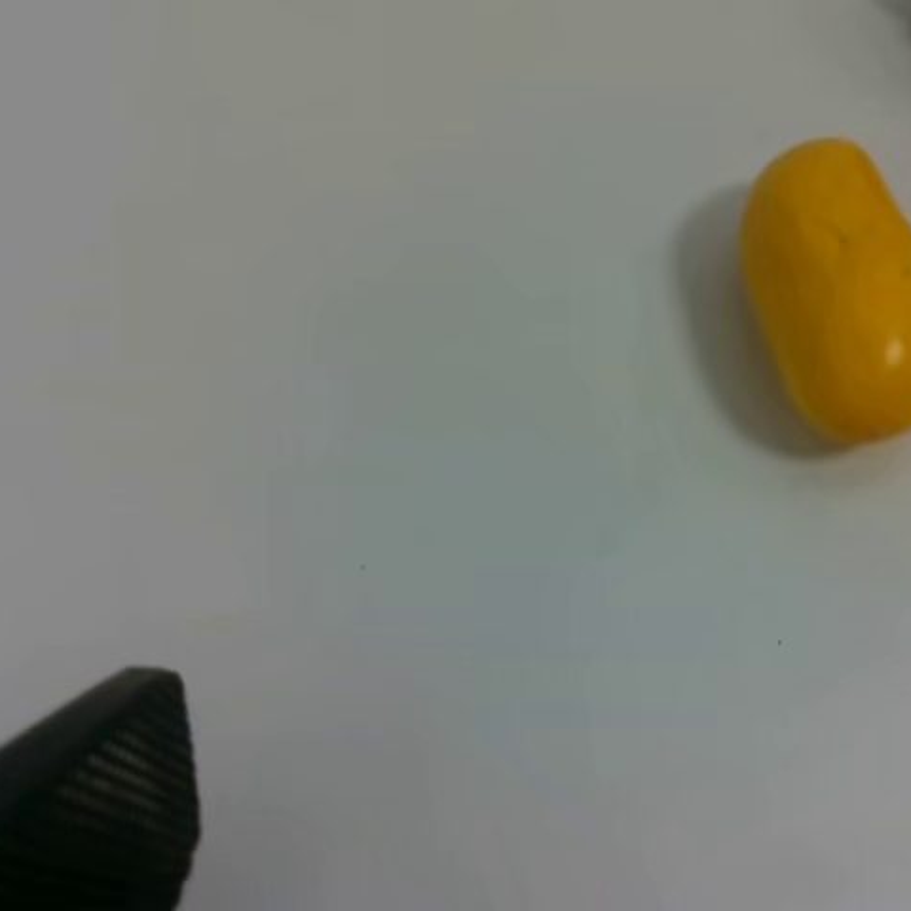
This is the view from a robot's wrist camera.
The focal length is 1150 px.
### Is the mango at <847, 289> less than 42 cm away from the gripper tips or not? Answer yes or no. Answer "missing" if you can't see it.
Yes.

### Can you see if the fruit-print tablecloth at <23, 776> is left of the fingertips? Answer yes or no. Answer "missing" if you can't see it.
missing

